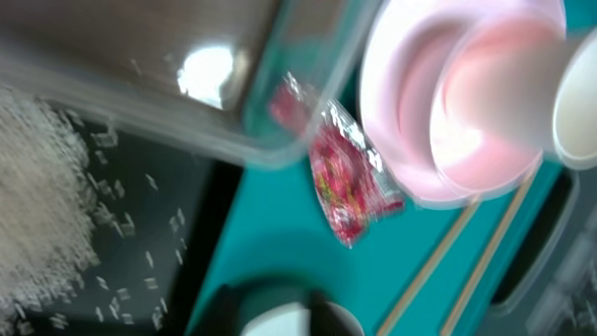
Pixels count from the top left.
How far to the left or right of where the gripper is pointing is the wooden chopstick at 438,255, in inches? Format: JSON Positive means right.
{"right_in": 6.2}

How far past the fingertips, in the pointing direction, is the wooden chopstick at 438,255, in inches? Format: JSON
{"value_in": 7.1}

